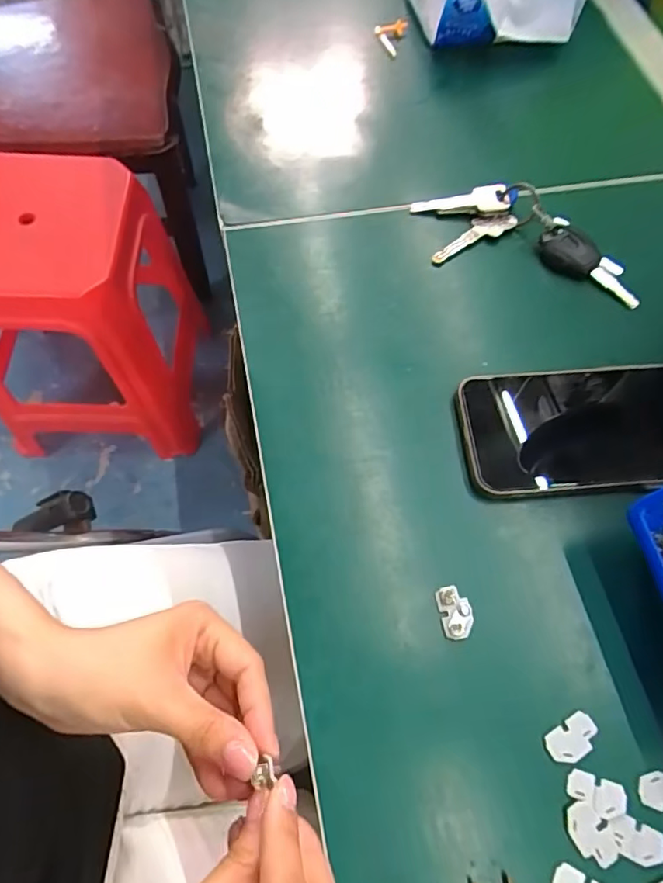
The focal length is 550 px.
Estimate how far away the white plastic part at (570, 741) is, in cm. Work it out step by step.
Opposite edges: (550, 757), (595, 723)
Real size ≈ 2.7 cm
Size in the image = √((595 − 550)² + (757 − 723)²) = 56 px
Distance = focal length × real size ÷ size in the image = 550 × 2.7 ÷ 56 = 26.5 cm
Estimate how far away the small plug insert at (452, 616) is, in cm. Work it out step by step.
Opposite edges: (449, 585), (462, 640)
Real size ≈ 3.0 cm
Size in the image = √((462 − 449)² + (640 − 585)²) = 57 px
Distance = focal length × real size ÷ size in the image = 550 × 3.0 ÷ 57 = 28.9 cm
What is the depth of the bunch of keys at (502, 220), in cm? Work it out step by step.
Opposite edges: (410, 208), (639, 306)
Real size ≈ 18.0 cm
Size in the image = √((639 − 410)² + (306 − 208)²) = 249 px
Distance = focal length × real size ÷ size in the image = 550 × 18.0 ÷ 249 = 39.8 cm
